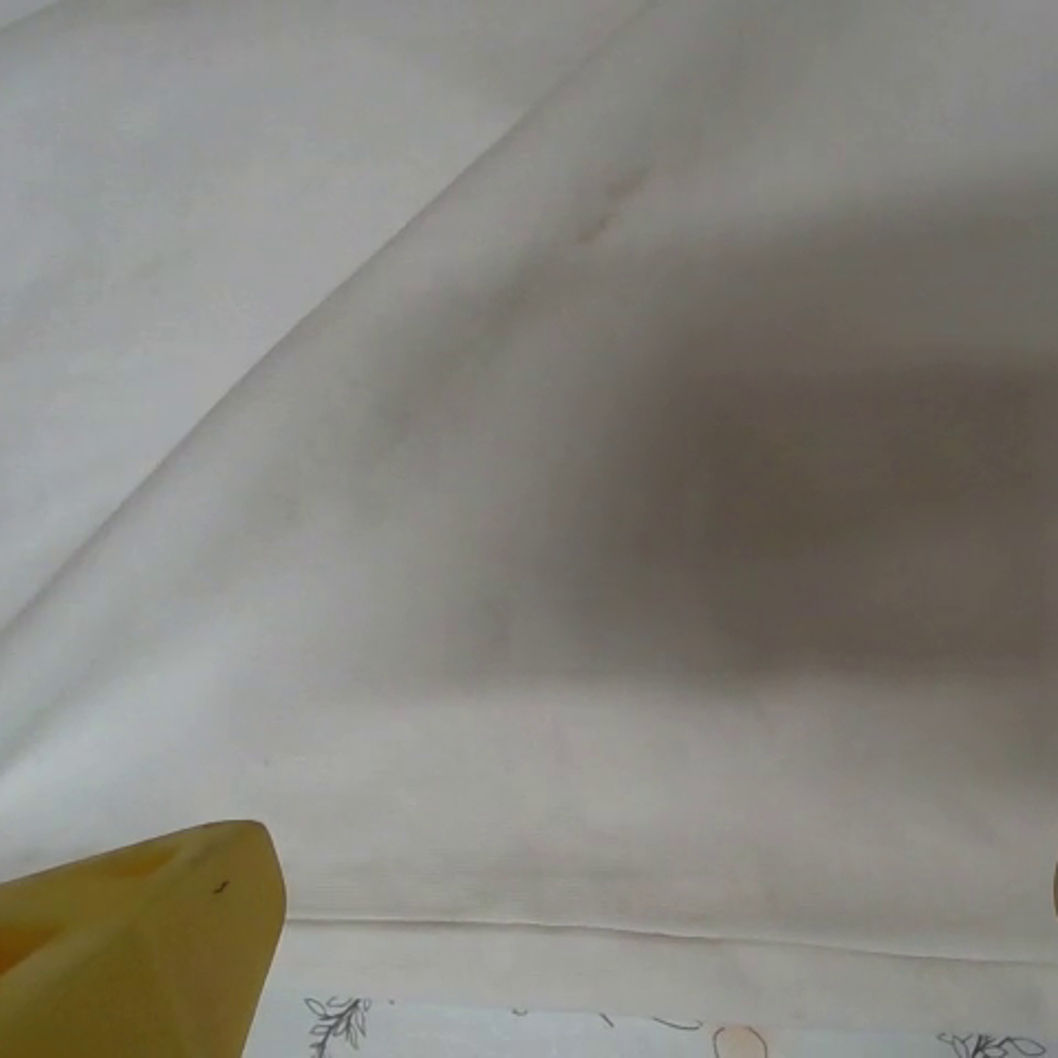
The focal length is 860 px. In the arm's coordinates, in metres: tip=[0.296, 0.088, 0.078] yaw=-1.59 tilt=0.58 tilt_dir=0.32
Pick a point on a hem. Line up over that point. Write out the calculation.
Hem: at (653, 970)
Going straight down, the gripper lands at: (741, 760)
Gap right in the image: about -0.017 m
Gap up in the image: about -0.038 m
Image right, in the arm's axes = (cos(yaw), sin(yaw)) = (cos(-1.59), sin(-1.59)) = (-0.019, -1.000)
Image up, in the arm's axes = (-sin(yaw), cos(yaw)) = (1.000, -0.019)
Move = gap right * image right + gap up * image up = -0.017 * (-0.019, -1.000) + (-0.038) * (1.000, -0.019) = (-0.038, 0.018) m
Target = tip + move = (0.296, 0.088) + (-0.038, 0.018) = (0.258, 0.106) m
Distance to move = sqrt((-0.038)^2 + 0.018^2) = 0.042 m
Already lined up (within 0.02 m)? 0.042 >= 0.02, so no
